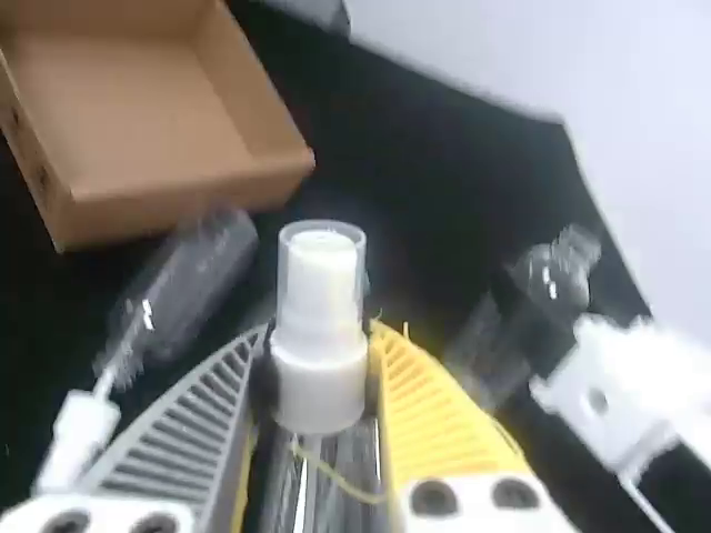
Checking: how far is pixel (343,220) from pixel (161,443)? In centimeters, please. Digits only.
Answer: 31.6
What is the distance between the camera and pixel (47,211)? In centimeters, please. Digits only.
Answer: 26.0
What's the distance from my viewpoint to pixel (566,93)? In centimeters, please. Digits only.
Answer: 75.6
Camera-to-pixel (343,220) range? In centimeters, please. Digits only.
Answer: 39.3
